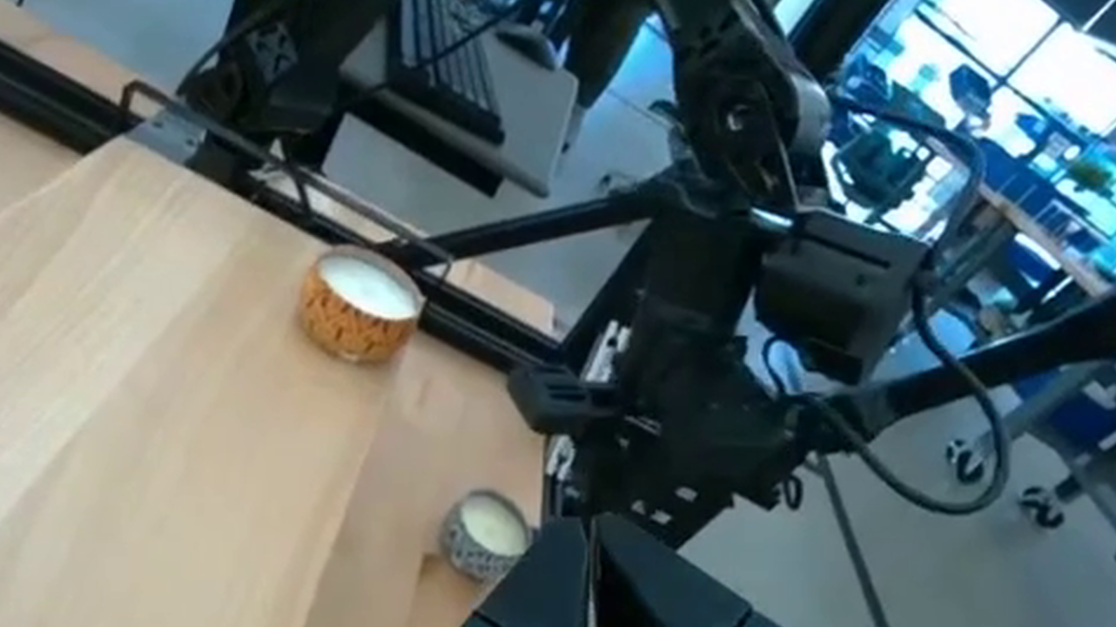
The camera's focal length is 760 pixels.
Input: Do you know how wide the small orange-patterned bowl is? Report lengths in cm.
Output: 6.1
